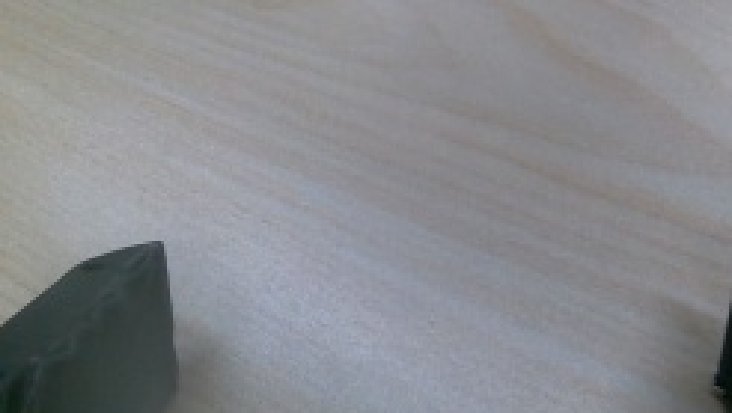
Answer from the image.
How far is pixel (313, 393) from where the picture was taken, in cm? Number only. 9.8
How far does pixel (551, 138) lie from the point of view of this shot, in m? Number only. 0.121
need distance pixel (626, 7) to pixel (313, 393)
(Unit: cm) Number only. 10.3
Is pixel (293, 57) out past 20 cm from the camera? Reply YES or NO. NO
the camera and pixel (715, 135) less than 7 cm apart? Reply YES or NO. NO
